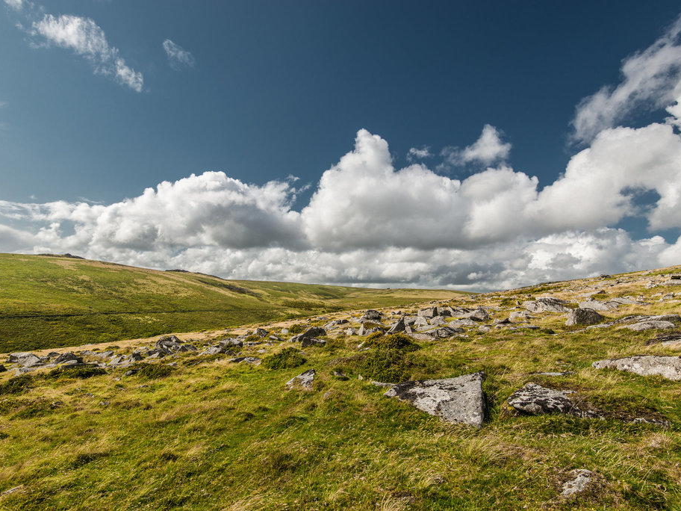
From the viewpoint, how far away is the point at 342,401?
44.3 feet

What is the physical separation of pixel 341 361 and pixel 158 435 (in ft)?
37.1

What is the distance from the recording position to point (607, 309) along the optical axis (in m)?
32.6

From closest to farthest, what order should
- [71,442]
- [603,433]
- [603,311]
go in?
[603,433], [71,442], [603,311]

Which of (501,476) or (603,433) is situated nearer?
(501,476)

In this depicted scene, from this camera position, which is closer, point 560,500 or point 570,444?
point 560,500

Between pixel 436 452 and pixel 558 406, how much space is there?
17.0 ft

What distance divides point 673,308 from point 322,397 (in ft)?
111

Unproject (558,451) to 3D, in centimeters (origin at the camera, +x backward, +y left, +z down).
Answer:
(-809, -632, 579)

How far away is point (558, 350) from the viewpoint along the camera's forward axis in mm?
18292

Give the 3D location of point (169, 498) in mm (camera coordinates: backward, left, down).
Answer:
(-8166, 5353, 7651)

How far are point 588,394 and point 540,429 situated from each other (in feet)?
10.3

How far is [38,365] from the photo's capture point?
37028mm

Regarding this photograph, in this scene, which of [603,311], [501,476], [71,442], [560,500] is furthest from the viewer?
[603,311]

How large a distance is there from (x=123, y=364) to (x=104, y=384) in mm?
10749

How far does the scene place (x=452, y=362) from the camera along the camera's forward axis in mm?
18038

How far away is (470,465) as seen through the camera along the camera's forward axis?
794 centimetres

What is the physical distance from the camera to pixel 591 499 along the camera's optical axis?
6144 millimetres

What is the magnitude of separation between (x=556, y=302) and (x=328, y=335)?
33.8 metres

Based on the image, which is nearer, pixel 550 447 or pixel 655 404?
pixel 550 447

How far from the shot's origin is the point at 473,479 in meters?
7.39

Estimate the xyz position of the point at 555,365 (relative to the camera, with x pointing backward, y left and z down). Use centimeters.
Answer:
(-1551, -1191, 629)

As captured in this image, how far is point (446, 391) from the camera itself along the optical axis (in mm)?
12628
